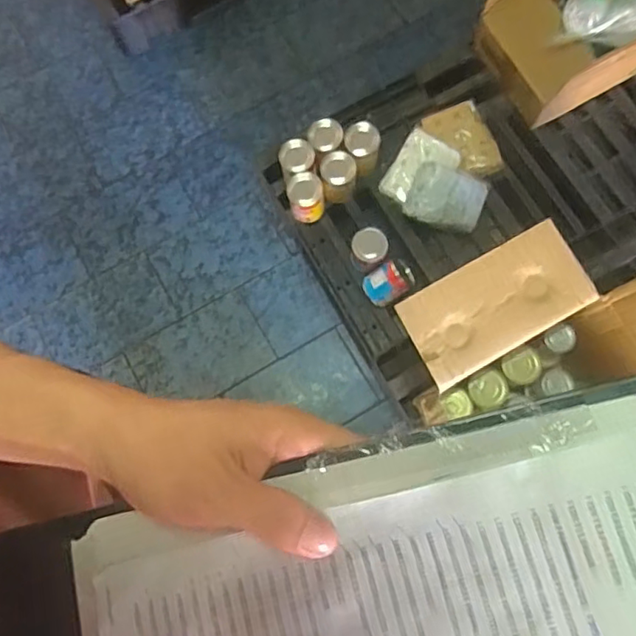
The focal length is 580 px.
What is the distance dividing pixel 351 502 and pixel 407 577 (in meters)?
0.038

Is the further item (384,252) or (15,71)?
(15,71)

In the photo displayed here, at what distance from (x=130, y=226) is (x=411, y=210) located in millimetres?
734

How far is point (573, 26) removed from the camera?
3.691 ft

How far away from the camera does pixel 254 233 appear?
146.6 centimetres

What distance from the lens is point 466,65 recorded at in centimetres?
132.0

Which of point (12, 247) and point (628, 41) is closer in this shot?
point (628, 41)

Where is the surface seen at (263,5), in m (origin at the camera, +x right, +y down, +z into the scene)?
(-0.154, -0.876, 1.576)

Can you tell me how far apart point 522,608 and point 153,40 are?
5.499 feet

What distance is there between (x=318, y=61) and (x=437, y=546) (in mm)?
1527

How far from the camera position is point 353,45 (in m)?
1.531

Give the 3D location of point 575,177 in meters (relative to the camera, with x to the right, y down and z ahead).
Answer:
(0.578, -0.317, 1.283)

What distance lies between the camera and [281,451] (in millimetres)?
270

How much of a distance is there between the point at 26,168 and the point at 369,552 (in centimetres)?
158.2

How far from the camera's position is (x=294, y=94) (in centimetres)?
152.5

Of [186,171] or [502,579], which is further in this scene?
[186,171]

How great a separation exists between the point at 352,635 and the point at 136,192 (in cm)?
141.1

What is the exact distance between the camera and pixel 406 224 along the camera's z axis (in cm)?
127.1

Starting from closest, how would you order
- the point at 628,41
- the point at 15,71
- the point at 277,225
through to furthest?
the point at 628,41 → the point at 277,225 → the point at 15,71

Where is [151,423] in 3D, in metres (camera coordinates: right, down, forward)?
(-0.075, 0.046, 0.267)

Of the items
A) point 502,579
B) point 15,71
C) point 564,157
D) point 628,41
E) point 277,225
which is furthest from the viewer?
point 15,71

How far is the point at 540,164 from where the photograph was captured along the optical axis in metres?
1.300

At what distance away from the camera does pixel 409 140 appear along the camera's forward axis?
4.087 ft
